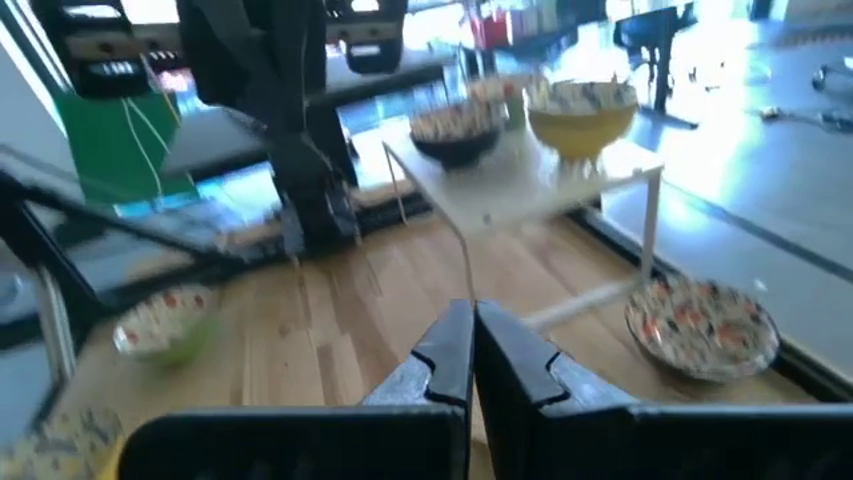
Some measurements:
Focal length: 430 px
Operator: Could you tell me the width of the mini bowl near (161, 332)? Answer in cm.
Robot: 12.5 centimetres
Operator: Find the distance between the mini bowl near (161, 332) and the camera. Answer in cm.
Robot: 57.1 centimetres
